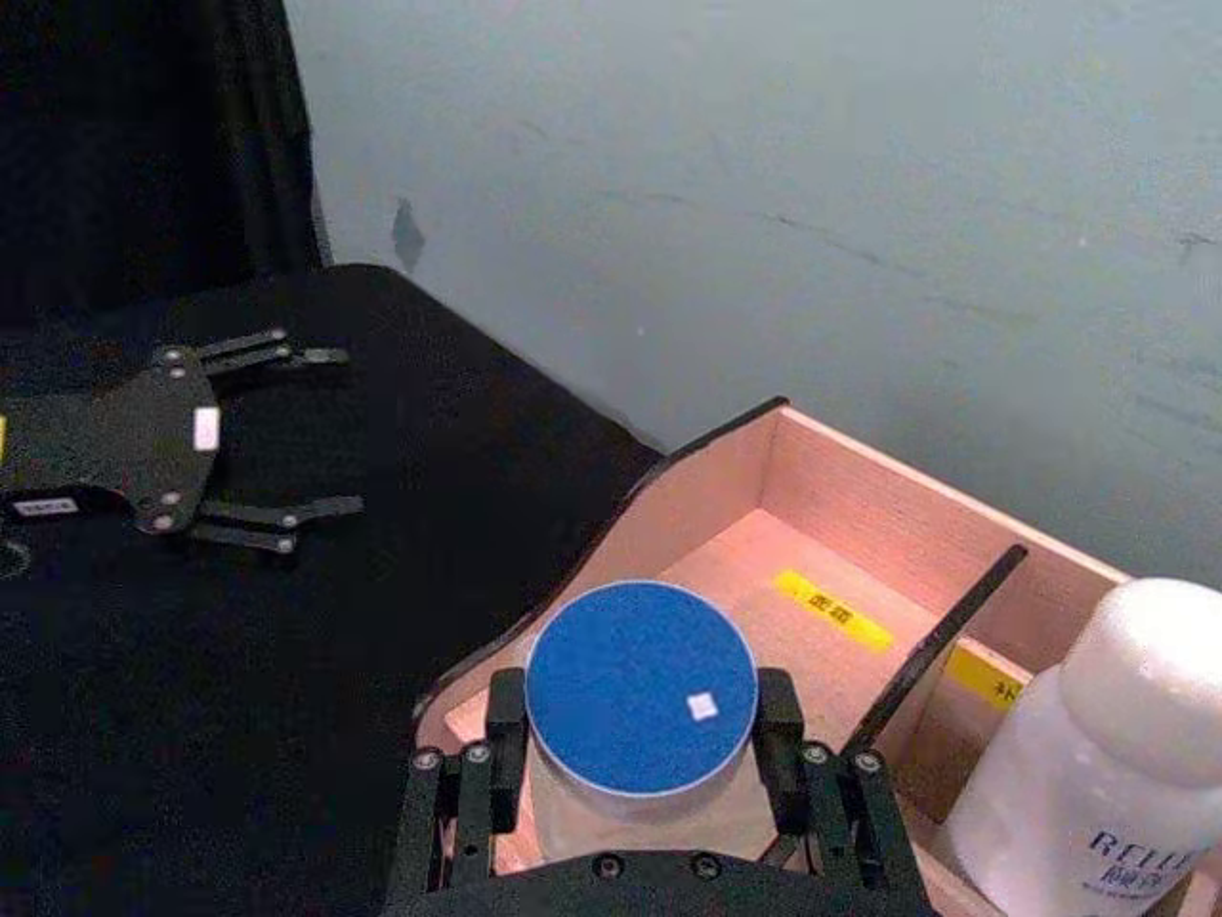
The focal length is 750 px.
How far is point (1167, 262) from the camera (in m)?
0.264
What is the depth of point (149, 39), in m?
0.693
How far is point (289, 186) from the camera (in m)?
0.826
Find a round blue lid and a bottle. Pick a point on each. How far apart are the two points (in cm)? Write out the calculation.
Round blue lid: at (642, 686), depth: about 14.8 cm
Bottle: at (1089, 807), depth: about 15.7 cm
Offset across the image: about 9.9 cm
Depth offset = 15.7 - 14.8 = 0.9 cm
Straight-line distance = sqrt(offset across the image^2 + depth offset^2) = sqrt(9.9^2 + 0.9^2) = 9.9 cm
